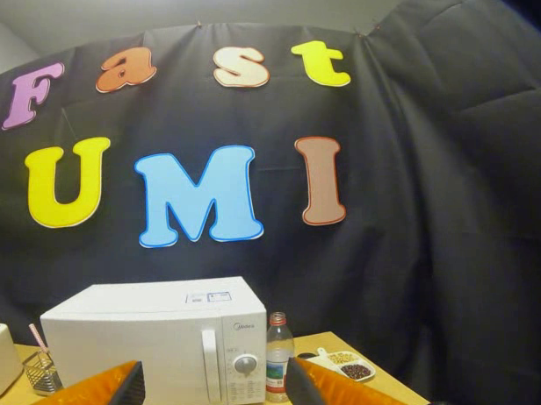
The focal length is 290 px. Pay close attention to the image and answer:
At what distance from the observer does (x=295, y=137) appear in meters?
0.856

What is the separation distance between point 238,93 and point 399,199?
24.27 inches

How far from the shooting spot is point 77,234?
70.9 cm

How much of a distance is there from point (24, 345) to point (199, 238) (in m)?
0.735

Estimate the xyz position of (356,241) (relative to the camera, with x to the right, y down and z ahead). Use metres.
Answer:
(0.260, 0.124, 0.833)

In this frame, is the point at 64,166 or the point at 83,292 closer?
the point at 83,292

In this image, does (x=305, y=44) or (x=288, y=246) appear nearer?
(x=288, y=246)

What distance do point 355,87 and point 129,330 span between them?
104.8 centimetres

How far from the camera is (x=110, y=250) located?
28.50 inches

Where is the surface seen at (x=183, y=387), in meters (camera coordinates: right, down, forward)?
(-0.140, 0.365, 0.383)

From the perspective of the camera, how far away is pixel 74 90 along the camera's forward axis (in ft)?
2.604

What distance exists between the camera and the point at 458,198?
0.698 meters

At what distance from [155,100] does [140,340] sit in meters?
0.795

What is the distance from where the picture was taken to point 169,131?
808 mm

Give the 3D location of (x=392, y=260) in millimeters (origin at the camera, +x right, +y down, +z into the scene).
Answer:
(382, 186, 818)

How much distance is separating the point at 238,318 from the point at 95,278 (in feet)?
1.786

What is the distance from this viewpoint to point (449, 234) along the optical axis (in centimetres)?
70.6

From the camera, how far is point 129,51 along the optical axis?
33.51 inches

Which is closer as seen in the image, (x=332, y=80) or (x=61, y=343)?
(x=61, y=343)

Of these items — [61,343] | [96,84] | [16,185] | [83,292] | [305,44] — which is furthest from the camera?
[305,44]

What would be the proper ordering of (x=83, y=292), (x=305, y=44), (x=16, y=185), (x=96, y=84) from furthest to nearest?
1. (x=305, y=44)
2. (x=96, y=84)
3. (x=16, y=185)
4. (x=83, y=292)

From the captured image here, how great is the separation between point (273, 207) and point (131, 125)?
20.65 inches

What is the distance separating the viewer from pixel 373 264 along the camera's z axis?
32.80 inches
